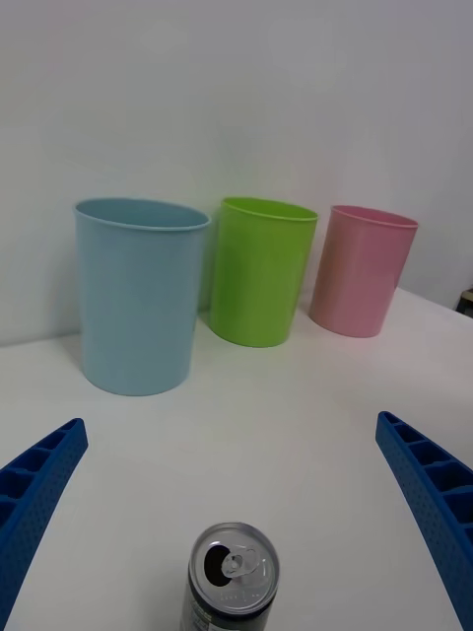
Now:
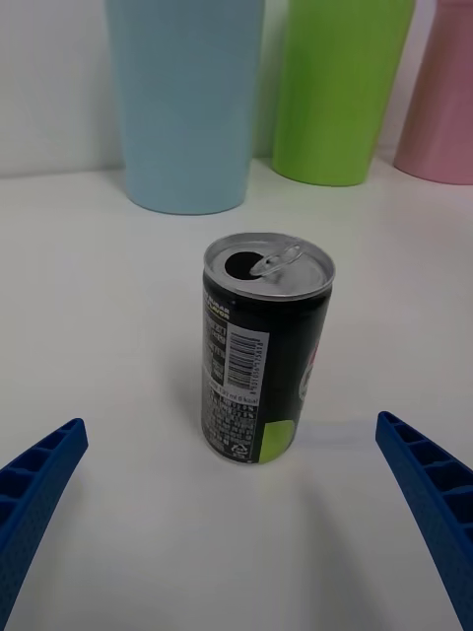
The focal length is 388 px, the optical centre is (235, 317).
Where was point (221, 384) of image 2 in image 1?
out of view
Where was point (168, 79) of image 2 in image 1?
[130, 302]
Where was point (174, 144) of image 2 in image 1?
[132, 344]
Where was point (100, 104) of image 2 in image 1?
[58, 285]
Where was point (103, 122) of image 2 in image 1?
[60, 299]
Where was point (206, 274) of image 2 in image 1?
[192, 583]
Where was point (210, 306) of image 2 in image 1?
[196, 606]
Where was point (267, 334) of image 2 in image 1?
[238, 630]
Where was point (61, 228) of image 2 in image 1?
[25, 421]
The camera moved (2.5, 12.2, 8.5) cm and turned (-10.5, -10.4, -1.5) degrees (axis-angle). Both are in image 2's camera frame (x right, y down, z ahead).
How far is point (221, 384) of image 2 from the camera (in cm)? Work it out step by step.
In image 1: out of view, so can't triangulate
Depth by eye ≈ 16.8 cm
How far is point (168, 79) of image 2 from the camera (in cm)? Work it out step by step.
In image 1: (130, 302)
Lens distortion: small
Corrected for the turn = (130, 302) rotated by (10.5, 10.4, 1.5) degrees = (203, 229)
Disparity in y = 229 - 79 = 150 px
Pixels from centre = 229 - 317 = -88 px
Depth = (focal length · move down - pixels from centre · move ahead) / disparity = (388 · 12.2 - (-88) · 8.5) / 150 = (4733.6 - (-748)) / 150 = 5481.6 / 150 = 36.5 cm
